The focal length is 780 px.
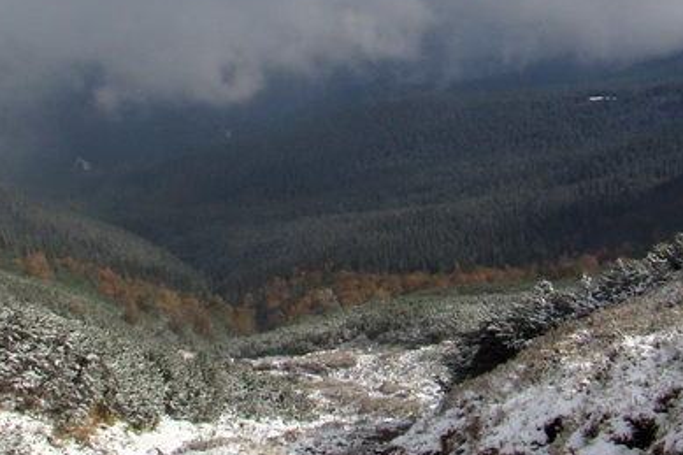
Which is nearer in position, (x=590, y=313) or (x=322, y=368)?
(x=590, y=313)

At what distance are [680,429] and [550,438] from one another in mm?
3350

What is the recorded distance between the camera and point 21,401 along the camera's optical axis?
26198 mm

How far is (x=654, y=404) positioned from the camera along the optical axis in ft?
41.9

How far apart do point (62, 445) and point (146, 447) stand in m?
4.23

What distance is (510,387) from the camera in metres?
20.6

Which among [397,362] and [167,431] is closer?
[167,431]

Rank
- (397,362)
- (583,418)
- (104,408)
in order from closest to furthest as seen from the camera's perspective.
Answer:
(583,418) < (104,408) < (397,362)

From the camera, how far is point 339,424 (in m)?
33.7

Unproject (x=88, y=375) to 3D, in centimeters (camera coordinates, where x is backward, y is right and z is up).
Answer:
(-2879, -910, -511)

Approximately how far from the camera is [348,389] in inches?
2190

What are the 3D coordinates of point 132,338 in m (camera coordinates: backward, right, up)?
(-41.73, -10.97, -5.55)

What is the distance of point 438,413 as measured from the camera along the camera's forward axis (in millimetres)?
24919

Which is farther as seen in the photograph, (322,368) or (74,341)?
(322,368)

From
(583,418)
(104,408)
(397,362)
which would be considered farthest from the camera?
(397,362)

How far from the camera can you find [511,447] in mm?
15174

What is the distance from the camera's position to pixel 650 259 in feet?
127

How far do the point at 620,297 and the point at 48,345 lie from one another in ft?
77.7

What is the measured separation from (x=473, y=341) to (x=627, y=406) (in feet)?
76.3

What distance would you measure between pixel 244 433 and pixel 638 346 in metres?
19.6

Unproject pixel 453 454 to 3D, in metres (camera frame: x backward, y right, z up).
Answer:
(-18.37, 2.49, -4.92)

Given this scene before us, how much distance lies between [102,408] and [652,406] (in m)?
21.3

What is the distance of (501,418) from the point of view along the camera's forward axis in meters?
17.4
